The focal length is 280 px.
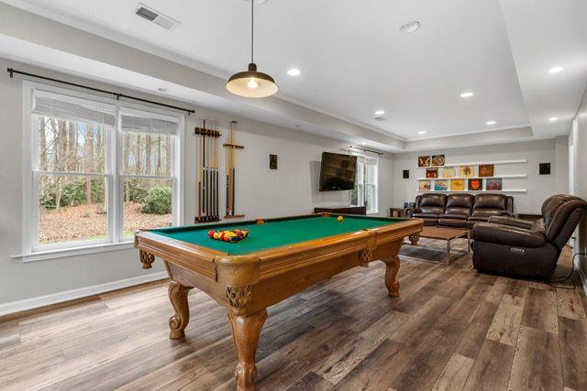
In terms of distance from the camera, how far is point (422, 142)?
7.72 m

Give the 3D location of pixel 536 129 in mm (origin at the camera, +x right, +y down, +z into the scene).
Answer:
(4684, -1275, 5477)

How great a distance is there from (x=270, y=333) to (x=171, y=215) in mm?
2372

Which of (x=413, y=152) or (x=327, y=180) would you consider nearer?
(x=327, y=180)

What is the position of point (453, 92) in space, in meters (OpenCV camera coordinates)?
(2.34, -1.52, 4.15)

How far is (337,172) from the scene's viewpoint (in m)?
6.29

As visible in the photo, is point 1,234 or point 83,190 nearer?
point 1,234

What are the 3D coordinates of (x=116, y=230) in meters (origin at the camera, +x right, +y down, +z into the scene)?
(-2.06, 0.41, 3.32)

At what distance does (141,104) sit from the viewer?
136 inches

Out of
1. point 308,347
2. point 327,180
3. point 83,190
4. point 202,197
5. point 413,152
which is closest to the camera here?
point 308,347

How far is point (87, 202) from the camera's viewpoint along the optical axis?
10.5 feet

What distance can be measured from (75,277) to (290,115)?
346cm

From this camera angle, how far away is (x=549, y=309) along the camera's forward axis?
2621 millimetres

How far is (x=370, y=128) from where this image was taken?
21.2 feet

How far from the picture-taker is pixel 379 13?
7.51 ft

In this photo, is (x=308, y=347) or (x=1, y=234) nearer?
(x=308, y=347)

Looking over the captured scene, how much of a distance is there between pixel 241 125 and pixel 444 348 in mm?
3841

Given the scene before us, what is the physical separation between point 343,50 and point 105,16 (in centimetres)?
219

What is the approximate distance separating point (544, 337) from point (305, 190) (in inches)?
163

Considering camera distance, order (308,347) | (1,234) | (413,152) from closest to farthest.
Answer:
(308,347) → (1,234) → (413,152)

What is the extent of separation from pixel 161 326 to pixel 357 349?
156 cm

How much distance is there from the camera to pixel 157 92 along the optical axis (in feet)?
11.3

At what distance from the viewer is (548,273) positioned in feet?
10.9
